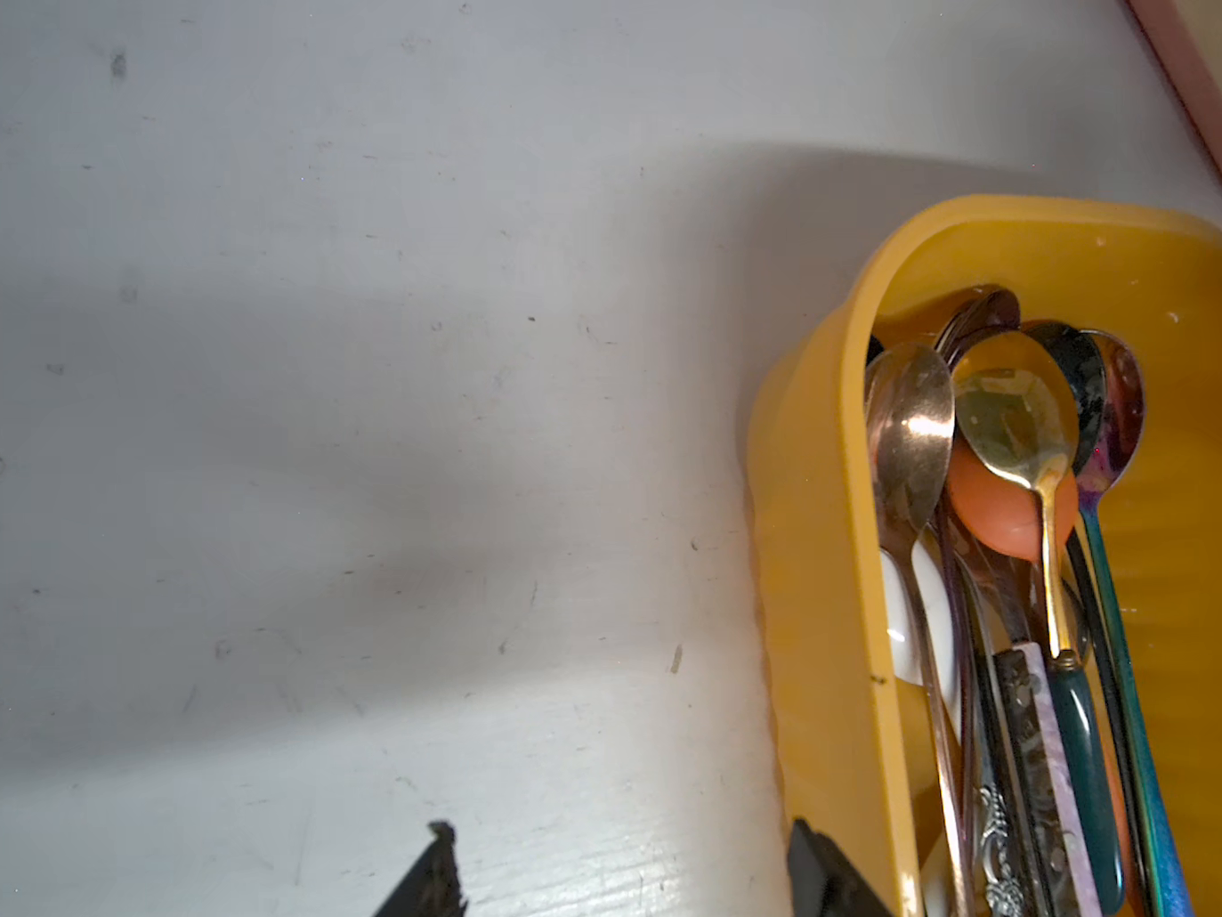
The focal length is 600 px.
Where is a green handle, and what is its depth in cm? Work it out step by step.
Location: (1071, 692)
Edges: (1062, 653), (1118, 909)
Size in pixels = √((1118 - 1062)² + (909 - 653)²) = 262 px
Physical size ≈ 8.4 cm
Depth = focal length · physical size / size in pixels = 600 · 8.4 / 262 = 19.2 cm
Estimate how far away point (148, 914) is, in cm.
13.5
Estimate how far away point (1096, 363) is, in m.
0.19
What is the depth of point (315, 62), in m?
0.16
